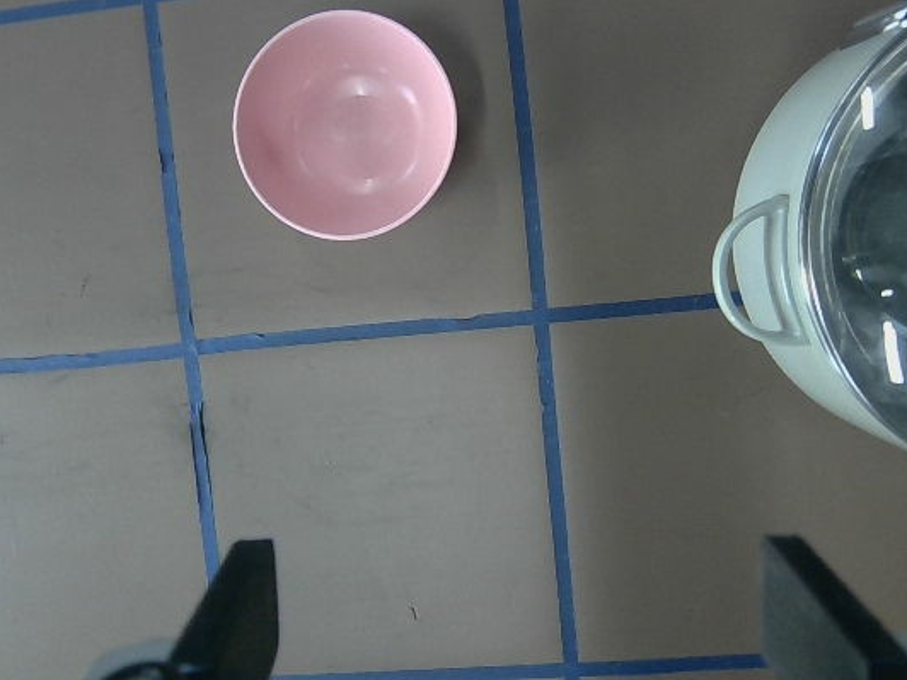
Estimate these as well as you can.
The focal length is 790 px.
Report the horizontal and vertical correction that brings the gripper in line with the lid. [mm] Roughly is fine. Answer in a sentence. To line the gripper up with the lid, it should move 234 mm to the right and 58 mm up.
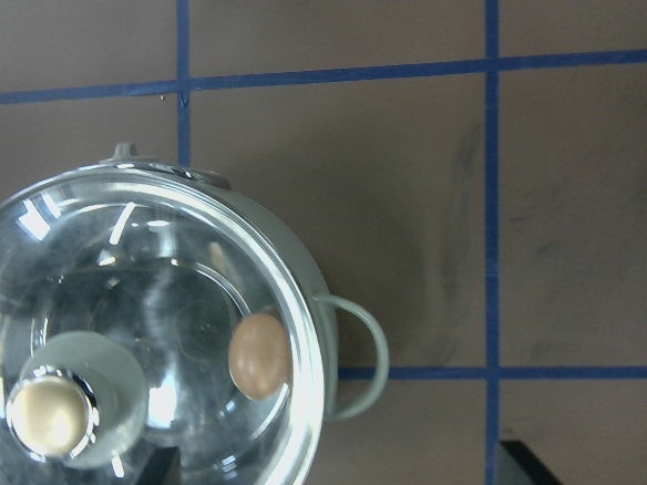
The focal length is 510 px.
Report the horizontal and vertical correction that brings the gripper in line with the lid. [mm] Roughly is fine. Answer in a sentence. To line the gripper up with the lid, it should move 157 mm to the left and 11 mm up.
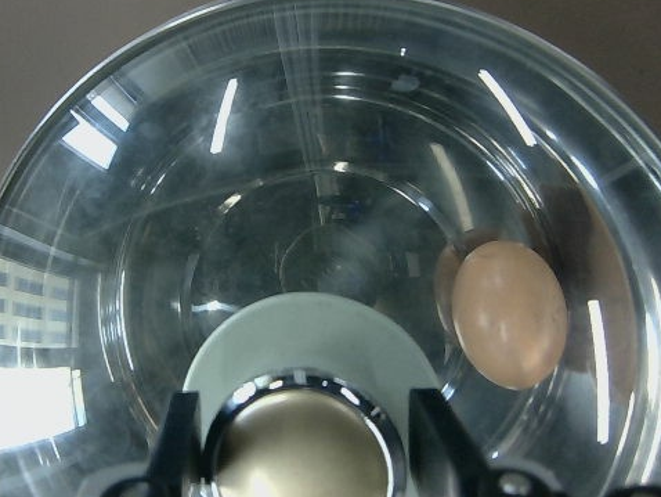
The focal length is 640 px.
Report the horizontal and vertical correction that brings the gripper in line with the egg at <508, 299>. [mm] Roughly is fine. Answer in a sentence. To line the gripper up with the egg at <508, 299>, it should move 83 mm to the right and 9 mm up.
